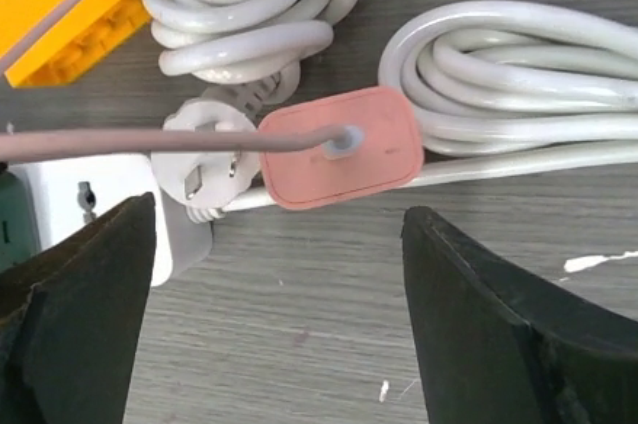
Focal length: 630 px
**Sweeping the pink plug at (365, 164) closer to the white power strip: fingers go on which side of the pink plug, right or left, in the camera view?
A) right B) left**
A) right

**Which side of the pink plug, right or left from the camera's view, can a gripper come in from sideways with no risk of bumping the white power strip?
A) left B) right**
B) right

